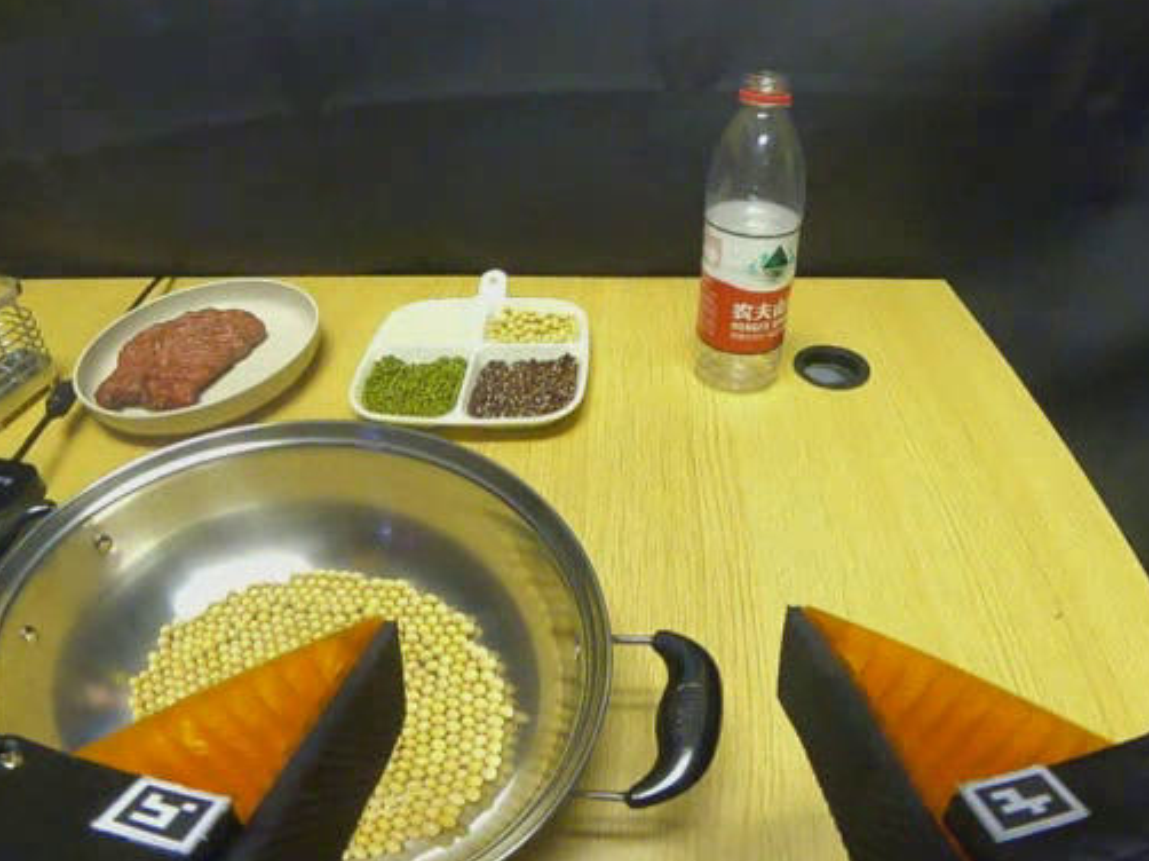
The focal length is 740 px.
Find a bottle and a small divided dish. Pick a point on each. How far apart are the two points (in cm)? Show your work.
Bottle: pixel (751, 170), depth ~ 41.7 cm
Small divided dish: pixel (438, 330), depth ~ 55.2 cm
Offset in the image plane ~ 23.5 cm
Depth offset = 55.2 - 41.7 = 13.5 cm
Distance = sqrt(offset in the image plane**2 + depth offset**2) = sqrt(23.5**2 + 13.5**2) = 27.1 cm
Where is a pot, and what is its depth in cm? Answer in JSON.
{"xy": [264, 502], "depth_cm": 33.8}
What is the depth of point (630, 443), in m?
0.443
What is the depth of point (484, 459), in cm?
32.3
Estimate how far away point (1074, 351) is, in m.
0.580
